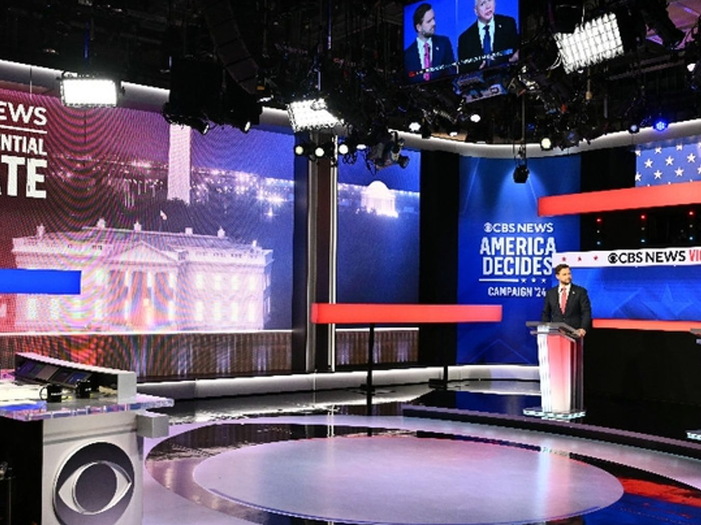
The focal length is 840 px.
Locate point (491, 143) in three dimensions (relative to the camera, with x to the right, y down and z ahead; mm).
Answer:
(2140, -1822, 12813)

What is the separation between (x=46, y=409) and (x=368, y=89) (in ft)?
20.6

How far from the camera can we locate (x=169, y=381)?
32.5 feet

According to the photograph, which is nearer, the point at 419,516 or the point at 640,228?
the point at 419,516

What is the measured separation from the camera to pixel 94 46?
25.9 ft

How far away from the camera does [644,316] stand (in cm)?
1081

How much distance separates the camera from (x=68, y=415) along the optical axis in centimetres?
345

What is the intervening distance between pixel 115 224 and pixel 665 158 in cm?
722

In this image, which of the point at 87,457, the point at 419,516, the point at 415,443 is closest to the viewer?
the point at 87,457

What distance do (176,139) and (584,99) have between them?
493 cm

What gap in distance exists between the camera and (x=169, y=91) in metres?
9.04

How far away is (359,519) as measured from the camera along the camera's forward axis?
457 cm

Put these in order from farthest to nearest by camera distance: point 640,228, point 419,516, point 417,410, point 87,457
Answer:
point 640,228 → point 417,410 → point 419,516 → point 87,457

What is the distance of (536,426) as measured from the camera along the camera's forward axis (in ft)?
25.3

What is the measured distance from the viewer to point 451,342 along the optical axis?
40.7 ft

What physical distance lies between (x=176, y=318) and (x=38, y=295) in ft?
5.63

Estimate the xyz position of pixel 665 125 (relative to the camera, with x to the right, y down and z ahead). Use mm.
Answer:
(3802, -1655, 10193)

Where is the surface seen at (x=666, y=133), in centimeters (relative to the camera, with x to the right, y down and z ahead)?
(408, -167, 1092)

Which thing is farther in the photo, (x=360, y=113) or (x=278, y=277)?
(x=278, y=277)

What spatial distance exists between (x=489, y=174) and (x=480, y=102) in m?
1.14

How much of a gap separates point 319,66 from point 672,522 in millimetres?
5551

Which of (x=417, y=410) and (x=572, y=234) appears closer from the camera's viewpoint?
(x=417, y=410)

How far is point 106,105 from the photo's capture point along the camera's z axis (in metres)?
8.16
